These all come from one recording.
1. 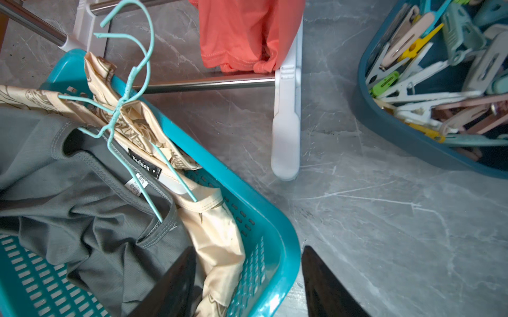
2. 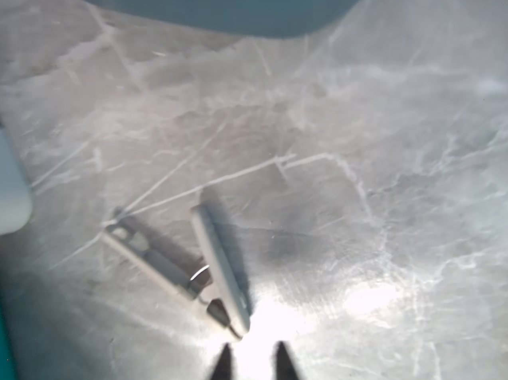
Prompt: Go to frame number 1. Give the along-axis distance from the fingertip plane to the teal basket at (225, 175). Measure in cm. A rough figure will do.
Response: Approx. 7 cm.

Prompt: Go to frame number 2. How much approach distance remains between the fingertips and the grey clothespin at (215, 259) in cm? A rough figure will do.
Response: Approx. 4 cm.

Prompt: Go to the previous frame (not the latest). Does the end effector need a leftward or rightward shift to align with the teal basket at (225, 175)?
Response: Left.

